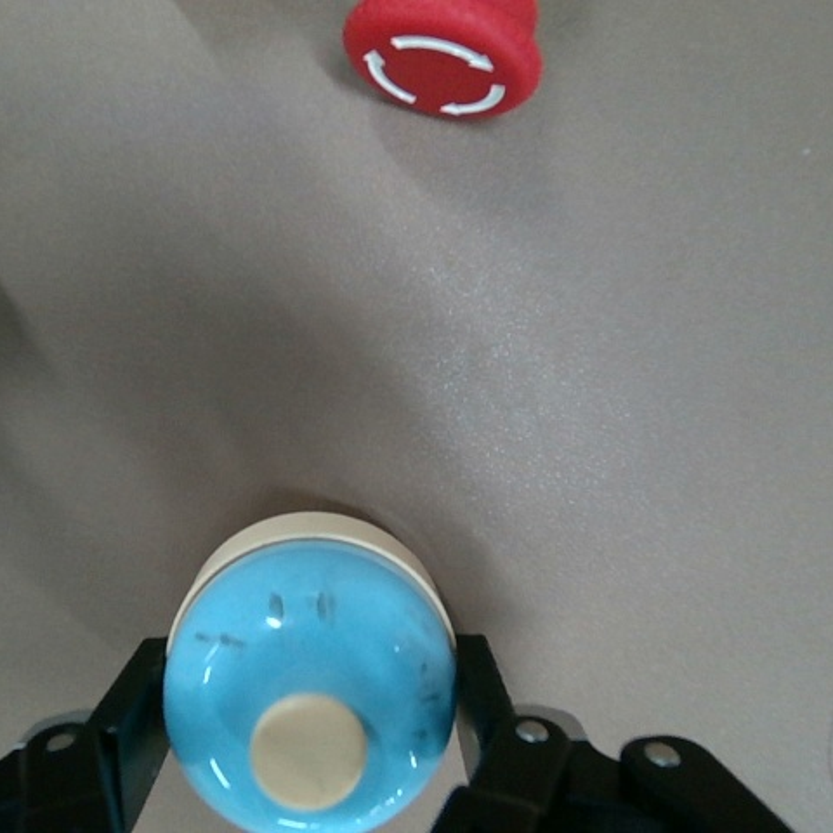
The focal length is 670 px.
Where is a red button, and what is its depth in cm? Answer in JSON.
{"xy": [445, 58], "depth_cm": 12.6}
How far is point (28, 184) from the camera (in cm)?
14.7
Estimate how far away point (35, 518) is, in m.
0.157
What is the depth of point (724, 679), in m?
0.166
